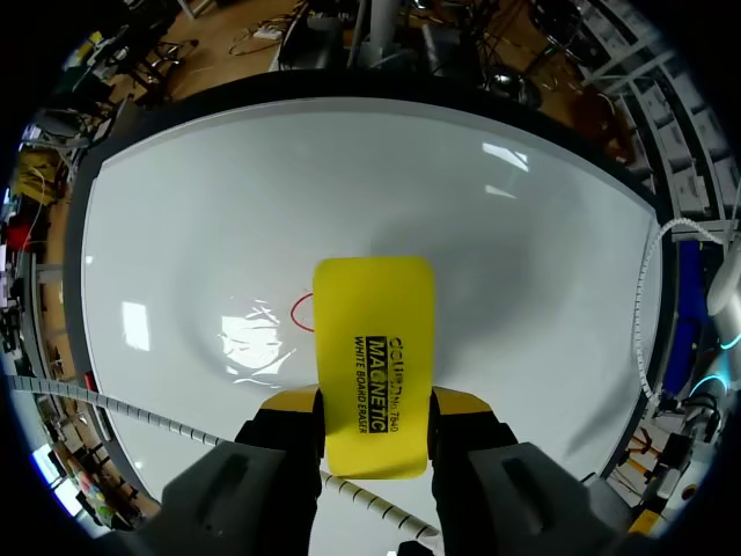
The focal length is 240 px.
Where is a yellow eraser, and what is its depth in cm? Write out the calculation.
Pixel: (374, 304)
Endpoints: (318, 367), (431, 367)
Apparent size = 431 − 318 = 113 px
Actual size ≈ 4.3 cm
Distance = focal length × actual size / apparent size = 240 × 4.3 / 113 = 9.1 cm
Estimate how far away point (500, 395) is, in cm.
17.1
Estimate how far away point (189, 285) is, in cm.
15.3
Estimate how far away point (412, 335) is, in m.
0.09
